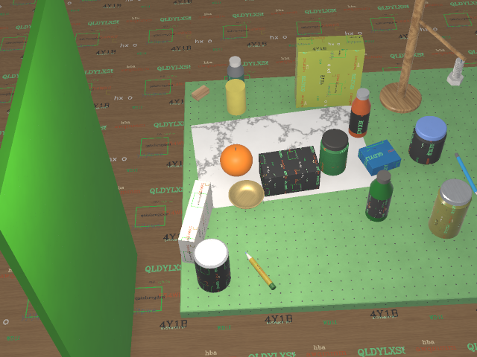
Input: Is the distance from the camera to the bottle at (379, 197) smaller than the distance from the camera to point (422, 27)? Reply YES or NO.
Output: YES
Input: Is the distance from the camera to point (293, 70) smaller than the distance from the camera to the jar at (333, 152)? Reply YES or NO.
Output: NO
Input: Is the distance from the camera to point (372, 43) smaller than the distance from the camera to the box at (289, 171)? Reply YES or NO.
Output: NO
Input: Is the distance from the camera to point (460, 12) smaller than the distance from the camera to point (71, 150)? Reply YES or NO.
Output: NO
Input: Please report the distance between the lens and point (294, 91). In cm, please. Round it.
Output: Point (294, 91) sits about 183 centimetres away.
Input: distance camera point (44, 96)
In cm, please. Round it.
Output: That's 147 centimetres.
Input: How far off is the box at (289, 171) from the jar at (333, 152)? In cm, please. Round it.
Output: roughly 11 centimetres
